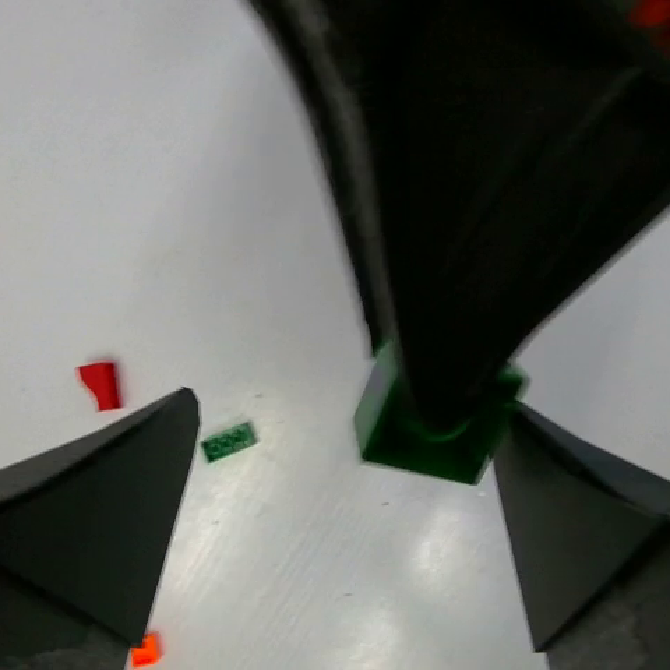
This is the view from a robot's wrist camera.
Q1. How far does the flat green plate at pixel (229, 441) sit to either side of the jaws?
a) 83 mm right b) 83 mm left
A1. b)

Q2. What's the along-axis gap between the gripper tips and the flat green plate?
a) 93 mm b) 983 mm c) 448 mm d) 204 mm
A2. a)

